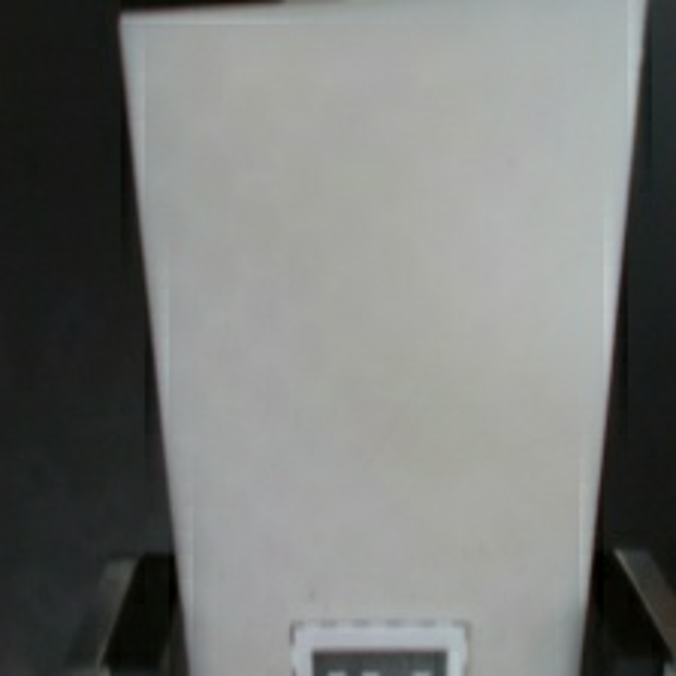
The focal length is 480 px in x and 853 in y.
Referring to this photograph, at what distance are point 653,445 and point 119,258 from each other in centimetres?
31.2

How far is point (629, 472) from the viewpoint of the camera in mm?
299

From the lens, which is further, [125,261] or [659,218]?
[659,218]

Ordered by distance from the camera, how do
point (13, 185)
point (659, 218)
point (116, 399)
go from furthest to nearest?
point (659, 218)
point (116, 399)
point (13, 185)

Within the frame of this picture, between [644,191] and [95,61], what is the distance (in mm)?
278

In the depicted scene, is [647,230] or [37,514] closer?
[37,514]

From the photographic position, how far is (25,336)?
0.711ft

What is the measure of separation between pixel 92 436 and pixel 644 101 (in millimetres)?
298

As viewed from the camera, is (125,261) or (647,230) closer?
(125,261)

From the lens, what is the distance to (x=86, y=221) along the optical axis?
21.2 cm

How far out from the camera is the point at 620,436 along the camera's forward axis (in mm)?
292

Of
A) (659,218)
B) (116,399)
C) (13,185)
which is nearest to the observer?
(13,185)

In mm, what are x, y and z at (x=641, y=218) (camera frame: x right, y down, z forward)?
(166, -36, 267)

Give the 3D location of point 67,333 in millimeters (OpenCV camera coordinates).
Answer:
(-126, 0, 220)

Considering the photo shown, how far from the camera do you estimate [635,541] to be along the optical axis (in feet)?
1.02

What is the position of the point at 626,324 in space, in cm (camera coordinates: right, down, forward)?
(16.4, -0.3, 27.8)

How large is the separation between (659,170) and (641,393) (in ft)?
0.25

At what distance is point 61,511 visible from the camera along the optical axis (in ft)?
0.77

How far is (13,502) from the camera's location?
0.23 m

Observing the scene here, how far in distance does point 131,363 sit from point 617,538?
0.971ft

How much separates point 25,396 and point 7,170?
2.31 inches

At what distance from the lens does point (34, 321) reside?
216 millimetres

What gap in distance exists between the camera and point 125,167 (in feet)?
0.69
